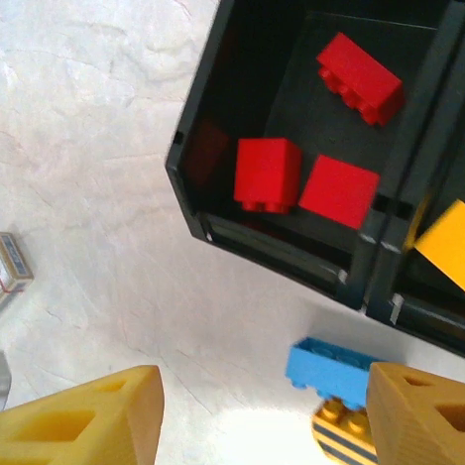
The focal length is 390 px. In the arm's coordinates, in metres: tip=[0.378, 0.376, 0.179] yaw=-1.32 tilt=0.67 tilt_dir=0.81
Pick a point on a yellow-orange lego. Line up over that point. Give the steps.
Yellow-orange lego: pixel (463, 245)
Spot straight below the gripper: (366, 318)
Offset right in the picture ~ 0.054 m
Offset up in the picture ~ 0.040 m
Picture right, in the arm's axes = (cos(yaw), sin(yaw)) = (cos(-1.32), sin(-1.32)) = (0.248, -0.969)
Picture up, in the arm's axes = (-sin(yaw), cos(yaw)) = (0.969, 0.248)
Move = offset right * picture right + offset up * picture up = 0.054 * (0.248, -0.969) + 0.040 * (0.969, 0.248) = (0.052, -0.042) m
Goal = tip + move = (0.378, 0.376) + (0.052, -0.042) = (0.430, 0.334) m
Length of the move = sqrt(0.052**2 + (-0.042)**2) = 0.067 m
Lined up to begin with (within 0.02 m)? 0.067 >= 0.02, so no
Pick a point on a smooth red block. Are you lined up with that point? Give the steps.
Smooth red block: pixel (339, 192)
Spot straight below the gripper: (366, 318)
Offset right in the picture ~ -0.005 m
Offset up in the picture ~ 0.072 m
Picture right, in the arm's axes = (cos(yaw), sin(yaw)) = (cos(-1.32), sin(-1.32)) = (0.248, -0.969)
Picture up, in the arm's axes = (-sin(yaw), cos(yaw)) = (0.969, 0.248)
Move = offset right * picture right + offset up * picture up = -0.005 * (0.248, -0.969) + 0.072 * (0.969, 0.248) = (0.069, 0.023) m
Goal = tip + move = (0.378, 0.376) + (0.069, 0.023) = (0.447, 0.399) m
Length of the move = sqrt(0.069**2 + 0.023**2) = 0.073 m
Lined up (within 0.02 m)? 0.073 >= 0.02, so no
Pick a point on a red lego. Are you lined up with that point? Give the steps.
Red lego: pixel (351, 73)
Spot straight below the gripper: (366, 318)
Offset right in the picture ~ 0.004 m
Offset up in the picture ~ 0.137 m
Picture right, in the arm's axes = (cos(yaw), sin(yaw)) = (cos(-1.32), sin(-1.32)) = (0.248, -0.969)
Picture up, in the arm's axes = (-sin(yaw), cos(yaw)) = (0.969, 0.248)
Move = offset right * picture right + offset up * picture up = 0.004 * (0.248, -0.969) + 0.137 * (0.969, 0.248) = (0.134, 0.030) m
Goal = tip + move = (0.378, 0.376) + (0.134, 0.030) = (0.512, 0.406) m
Length of the move = sqrt(0.134**2 + 0.030**2) = 0.137 m
Lined up (within 0.02 m)? 0.137 >= 0.02, so no
